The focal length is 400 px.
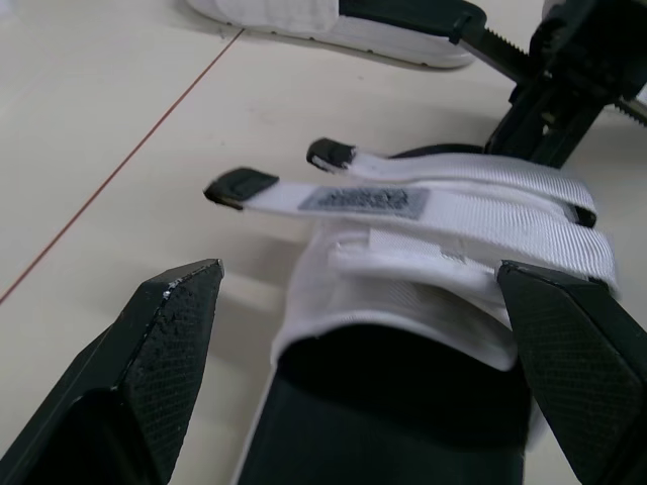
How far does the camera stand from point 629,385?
0.058 m

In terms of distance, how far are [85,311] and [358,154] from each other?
0.424ft

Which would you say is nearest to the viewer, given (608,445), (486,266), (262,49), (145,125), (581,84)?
(608,445)

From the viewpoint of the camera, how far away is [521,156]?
0.182 m

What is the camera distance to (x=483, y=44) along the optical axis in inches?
7.38

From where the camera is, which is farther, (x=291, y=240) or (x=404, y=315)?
(x=291, y=240)

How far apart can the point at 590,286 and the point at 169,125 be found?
0.769 ft

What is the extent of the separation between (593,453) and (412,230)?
6.5cm

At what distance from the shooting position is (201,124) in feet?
0.800

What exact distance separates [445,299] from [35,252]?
0.178m

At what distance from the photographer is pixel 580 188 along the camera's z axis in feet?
0.440

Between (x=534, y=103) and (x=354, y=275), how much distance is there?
4.92 inches

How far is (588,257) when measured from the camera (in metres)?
0.107

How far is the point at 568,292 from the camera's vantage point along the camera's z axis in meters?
0.073

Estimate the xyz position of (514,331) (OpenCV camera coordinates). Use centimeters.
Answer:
(4.4, 2.1, 9.2)

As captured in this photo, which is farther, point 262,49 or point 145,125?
point 262,49

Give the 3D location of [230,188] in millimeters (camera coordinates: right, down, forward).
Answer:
(-32, -19, 139)

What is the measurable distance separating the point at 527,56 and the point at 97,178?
0.737 ft

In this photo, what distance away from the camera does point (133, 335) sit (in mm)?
63

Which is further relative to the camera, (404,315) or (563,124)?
(563,124)

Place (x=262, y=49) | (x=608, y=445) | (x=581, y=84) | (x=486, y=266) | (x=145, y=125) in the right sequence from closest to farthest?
(x=608, y=445) → (x=486, y=266) → (x=581, y=84) → (x=145, y=125) → (x=262, y=49)

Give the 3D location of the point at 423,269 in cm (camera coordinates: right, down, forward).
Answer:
(2.6, 0.7, 10.6)

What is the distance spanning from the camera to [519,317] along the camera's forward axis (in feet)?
0.296
